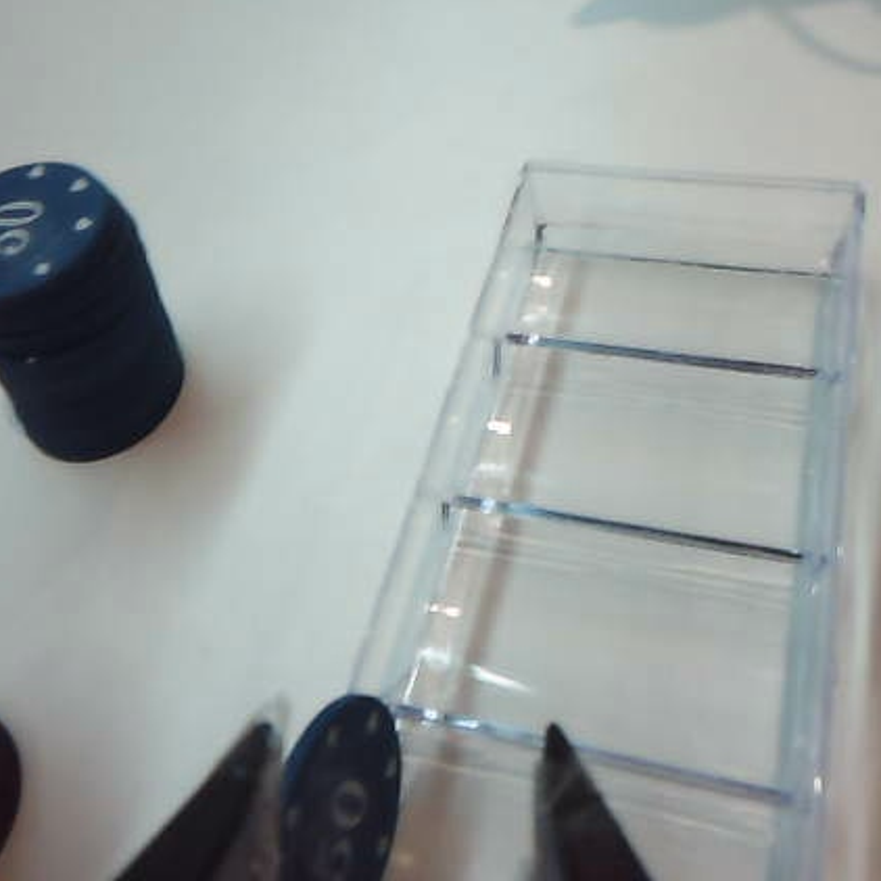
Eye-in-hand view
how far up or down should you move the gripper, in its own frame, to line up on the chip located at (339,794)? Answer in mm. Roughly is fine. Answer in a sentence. Move the gripper 43 millimeters down.
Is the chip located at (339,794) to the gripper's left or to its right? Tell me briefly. Going by the photo, left.
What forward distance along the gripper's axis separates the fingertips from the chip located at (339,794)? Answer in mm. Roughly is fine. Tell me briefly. Around 29 millimeters to go.
